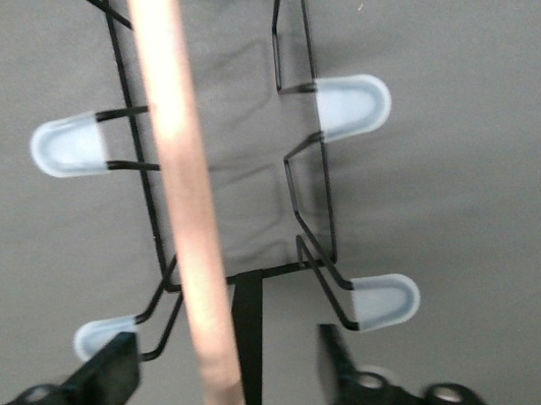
Seen from the camera, the rod seen at (175, 165) lies at a depth of 10.3 centimeters.
The photo places point (315, 12) at a depth of 27.1 centimeters.
In this photo, of point (175, 150) and point (50, 203), the more distant one is point (50, 203).
Along the camera's viewing axis, point (129, 58) is 27.2 centimeters out.
The camera is separated from point (113, 225) by 29.3 centimeters.
Along the camera's viewing axis, point (33, 240) is 29.4 centimeters out.
